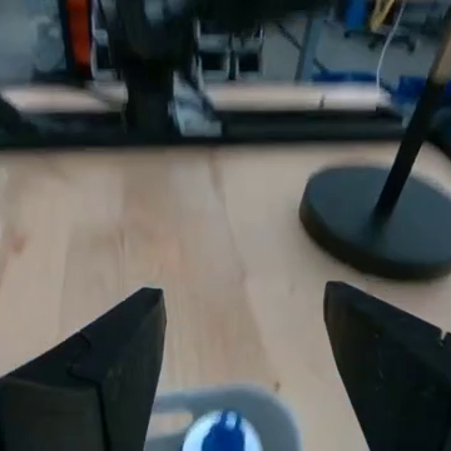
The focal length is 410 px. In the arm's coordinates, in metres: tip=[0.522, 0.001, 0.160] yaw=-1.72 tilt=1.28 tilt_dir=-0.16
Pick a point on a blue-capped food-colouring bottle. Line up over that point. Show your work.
Blue-capped food-colouring bottle: pixel (218, 434)
Spot straight below the gripper: below the image
Gap right in the image ≈ -0.005 m
Gap up in the image ≈ -0.015 m, after correcting for the viewing angle (in raw pixels, the point is above the landing spot)
Image right, in the arm's axes = (cos(yaw), sin(yaw)) = (cos(-1.72), sin(-1.72)) = (-0.149, -0.989)
Image up, in the arm's axes = (-sin(yaw), cos(yaw)) = (0.989, -0.149)
Move = gap right * image right + gap up * image up = -0.005 * (-0.149, -0.989) + (-0.015) * (0.989, -0.149) = (-0.014, 0.007) m
Target = tip + move = (0.522, 0.001) + (-0.014, 0.007) = (0.508, 0.008) m
Distance to move = sqrt((-0.014)^2 + 0.007^2) = 0.016 m
Lined up already (within 0.02 m)? 0.016 < 0.02, so yes
